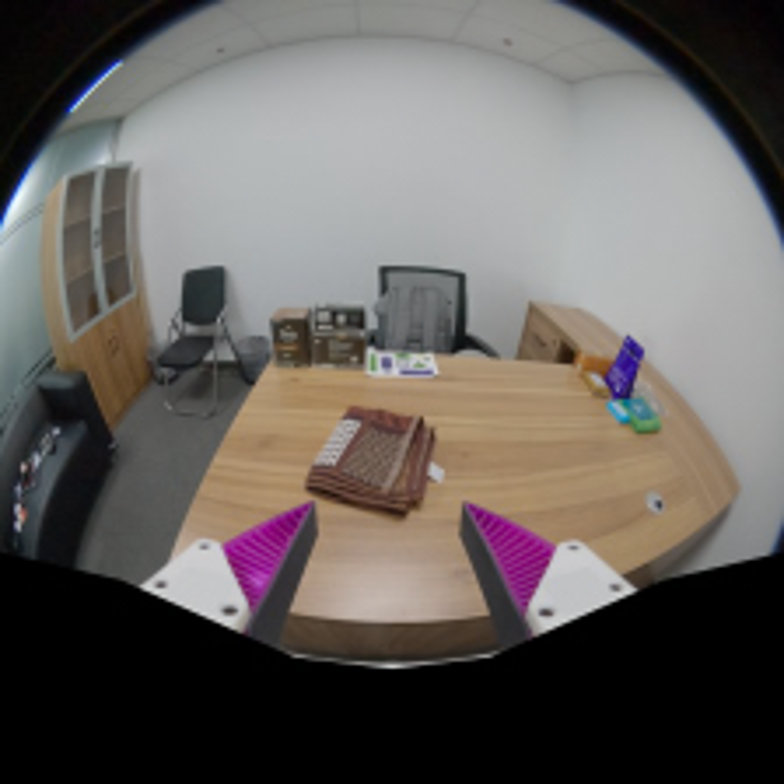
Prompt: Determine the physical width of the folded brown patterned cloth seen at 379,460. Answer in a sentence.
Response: The physical width of the folded brown patterned cloth seen at 379,460 comes out to 18.2 cm.

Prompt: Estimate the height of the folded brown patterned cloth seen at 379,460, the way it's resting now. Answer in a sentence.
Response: As it sits, the folded brown patterned cloth seen at 379,460 is 5.4 cm tall.

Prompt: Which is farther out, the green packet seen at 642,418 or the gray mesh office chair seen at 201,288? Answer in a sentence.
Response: Seen from the camera, of the green packet seen at 642,418 and the gray mesh office chair seen at 201,288 the further one is the gray mesh office chair.

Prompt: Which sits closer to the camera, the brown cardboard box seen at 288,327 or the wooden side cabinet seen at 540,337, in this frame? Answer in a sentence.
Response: Checking the brown cardboard box seen at 288,327 against the wooden side cabinet seen at 540,337, the one with less depth is the brown cardboard box.

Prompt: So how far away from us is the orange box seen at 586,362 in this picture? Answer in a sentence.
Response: In this image, the depth of the orange box seen at 586,362 is roughly 85.8 cm.

